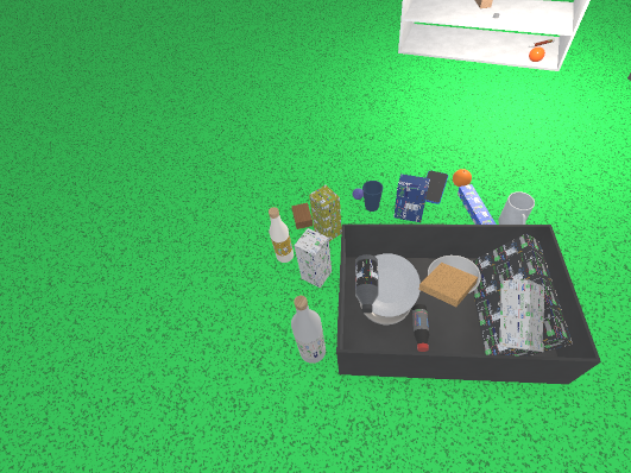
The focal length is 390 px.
Q1. What's the z-distance of the box located at (474, 206) from the camera?
A1. 1.34 m.

Q2. For the bottle located at (366, 282) and the cup located at (372, 200), which is farther from the camera?
A2. The more distant is the cup.

Q3. How far does the camera sit from point (442, 162)?
A3. Point (442, 162) sits about 1.54 m away.

Q4. Work out how far the block located at (302, 215) is from the camera's viewpoint.
A4. The depth is 1.39 m.

